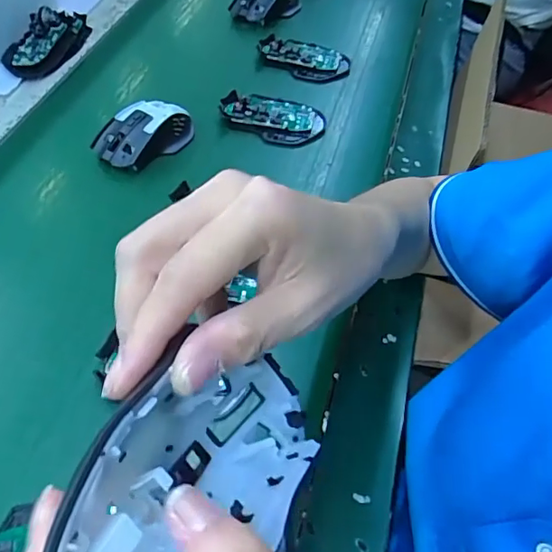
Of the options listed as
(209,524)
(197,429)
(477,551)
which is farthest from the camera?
(477,551)

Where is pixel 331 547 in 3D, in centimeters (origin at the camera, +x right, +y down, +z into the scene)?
(3.2, 16.4, 33.9)

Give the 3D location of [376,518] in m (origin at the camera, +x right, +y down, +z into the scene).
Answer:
(0.062, 0.152, 0.353)

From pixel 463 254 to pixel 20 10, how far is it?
61.4cm

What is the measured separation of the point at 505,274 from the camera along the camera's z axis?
0.34 metres

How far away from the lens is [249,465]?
0.20m

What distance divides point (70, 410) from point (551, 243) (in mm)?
341

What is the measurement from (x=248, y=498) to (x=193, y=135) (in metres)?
0.43

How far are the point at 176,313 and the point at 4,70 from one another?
22.90 inches

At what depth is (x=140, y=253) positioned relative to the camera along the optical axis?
0.577ft

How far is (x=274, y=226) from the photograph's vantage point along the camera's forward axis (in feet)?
0.57

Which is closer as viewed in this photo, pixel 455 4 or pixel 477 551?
pixel 477 551

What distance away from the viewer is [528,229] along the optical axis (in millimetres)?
312

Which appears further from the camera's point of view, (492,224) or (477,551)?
(492,224)

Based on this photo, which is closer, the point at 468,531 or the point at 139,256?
the point at 139,256

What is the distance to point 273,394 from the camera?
21.2cm

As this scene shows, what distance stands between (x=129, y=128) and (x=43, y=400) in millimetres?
271

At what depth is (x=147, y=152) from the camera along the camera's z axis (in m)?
0.52

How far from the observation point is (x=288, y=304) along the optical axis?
190mm

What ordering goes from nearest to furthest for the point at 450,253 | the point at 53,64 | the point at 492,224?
the point at 492,224, the point at 450,253, the point at 53,64

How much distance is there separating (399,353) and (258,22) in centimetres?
49.6

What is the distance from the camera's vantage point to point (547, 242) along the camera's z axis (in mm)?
306

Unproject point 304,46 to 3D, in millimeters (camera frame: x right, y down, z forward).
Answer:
(35, -292, 650)
